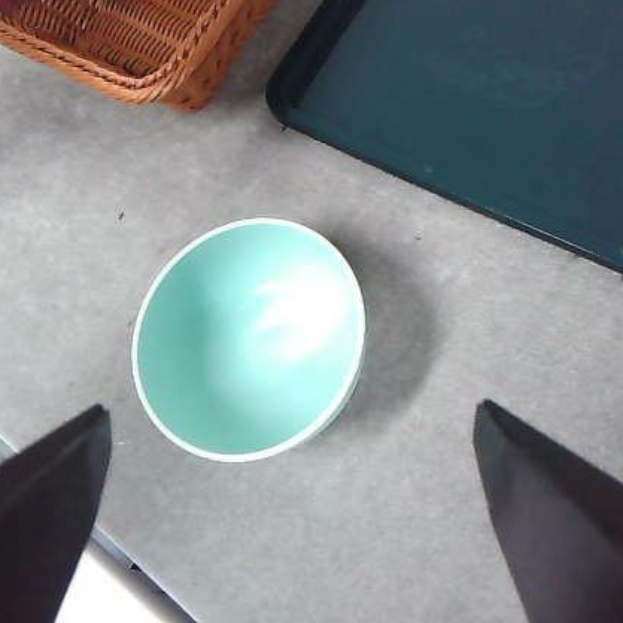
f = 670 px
### For the next grasp on the dark green tray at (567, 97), shift left or shift right?
right

### Tell me whether the teal bowl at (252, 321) is left or right of the end effector.
left

### Distance from the jaw tips to the teal bowl along the approach axis, in centimeters? A rough figure will do.
24 centimetres

### Question for the scene: gripper goes 10 centimetres ahead in its facing direction — is the dark green tray still beyond it?
yep

